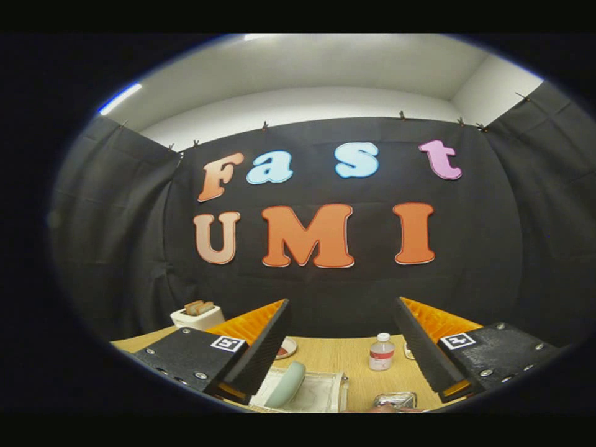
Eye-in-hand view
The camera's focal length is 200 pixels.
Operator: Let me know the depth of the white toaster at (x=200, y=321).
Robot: I'd say 23 inches.
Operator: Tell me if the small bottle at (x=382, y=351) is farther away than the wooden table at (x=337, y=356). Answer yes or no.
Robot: no
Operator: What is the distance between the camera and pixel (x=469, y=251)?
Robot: About 22 inches.
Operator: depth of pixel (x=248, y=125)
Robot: Depth: 48 inches.
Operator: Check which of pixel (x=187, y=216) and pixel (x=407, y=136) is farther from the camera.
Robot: pixel (x=187, y=216)
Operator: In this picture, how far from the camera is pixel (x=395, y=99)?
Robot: Its depth is about 43 inches.
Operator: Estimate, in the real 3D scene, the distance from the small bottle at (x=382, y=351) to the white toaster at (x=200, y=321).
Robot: roughly 24 inches
